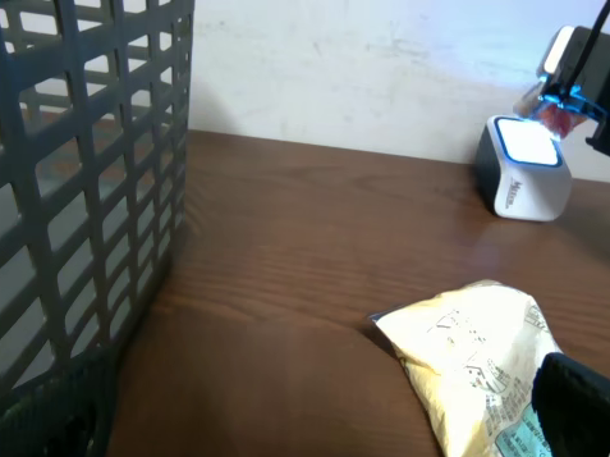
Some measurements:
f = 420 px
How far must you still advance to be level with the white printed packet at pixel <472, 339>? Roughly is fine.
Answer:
approx. 14 centimeters
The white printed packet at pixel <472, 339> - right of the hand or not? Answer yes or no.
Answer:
yes
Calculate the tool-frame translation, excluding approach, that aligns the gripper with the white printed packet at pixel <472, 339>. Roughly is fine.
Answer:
right: 9 centimeters, down: 11 centimeters
